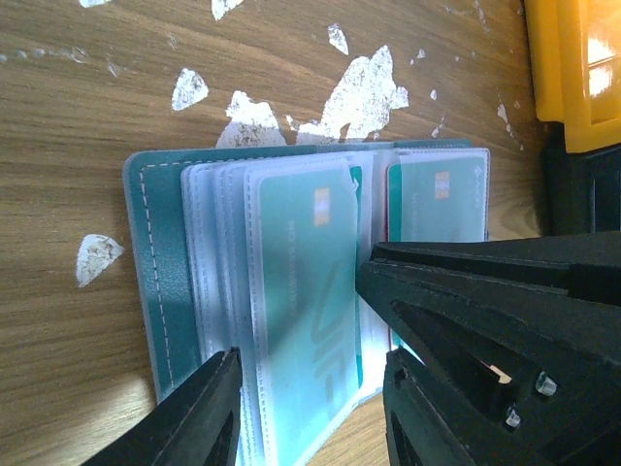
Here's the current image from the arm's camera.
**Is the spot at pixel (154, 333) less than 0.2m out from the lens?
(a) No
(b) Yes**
(b) Yes

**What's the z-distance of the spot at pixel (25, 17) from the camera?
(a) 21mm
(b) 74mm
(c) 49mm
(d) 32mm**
(b) 74mm

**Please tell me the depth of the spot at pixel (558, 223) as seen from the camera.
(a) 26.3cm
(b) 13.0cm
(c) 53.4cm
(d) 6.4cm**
(a) 26.3cm

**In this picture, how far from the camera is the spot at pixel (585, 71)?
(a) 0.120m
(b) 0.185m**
(b) 0.185m

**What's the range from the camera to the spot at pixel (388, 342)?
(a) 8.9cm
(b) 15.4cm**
(b) 15.4cm

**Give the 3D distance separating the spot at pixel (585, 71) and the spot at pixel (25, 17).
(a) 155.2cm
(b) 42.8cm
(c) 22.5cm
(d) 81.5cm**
(c) 22.5cm

